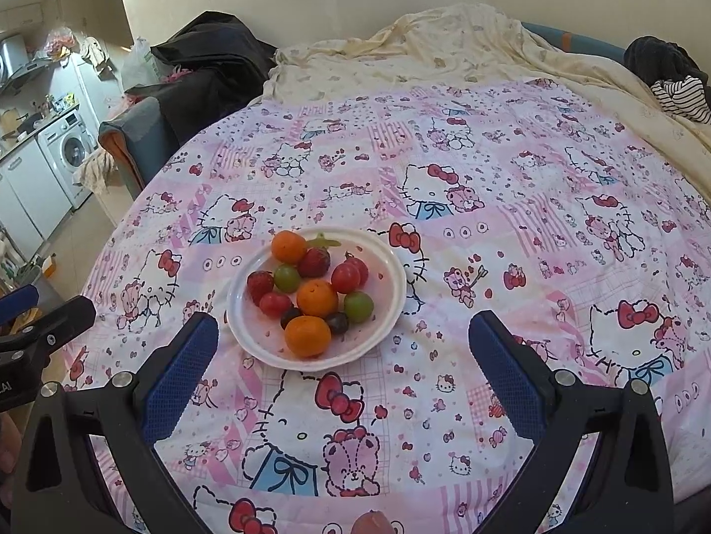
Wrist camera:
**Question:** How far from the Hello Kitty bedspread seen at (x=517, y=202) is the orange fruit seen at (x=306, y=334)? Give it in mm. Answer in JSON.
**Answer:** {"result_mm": 315}

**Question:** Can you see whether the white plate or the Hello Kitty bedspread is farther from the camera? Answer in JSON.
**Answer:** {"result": "Hello Kitty bedspread"}

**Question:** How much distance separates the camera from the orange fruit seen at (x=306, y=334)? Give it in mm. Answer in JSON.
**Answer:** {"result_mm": 271}

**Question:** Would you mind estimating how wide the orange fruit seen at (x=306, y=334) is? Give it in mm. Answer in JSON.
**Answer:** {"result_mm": 44}

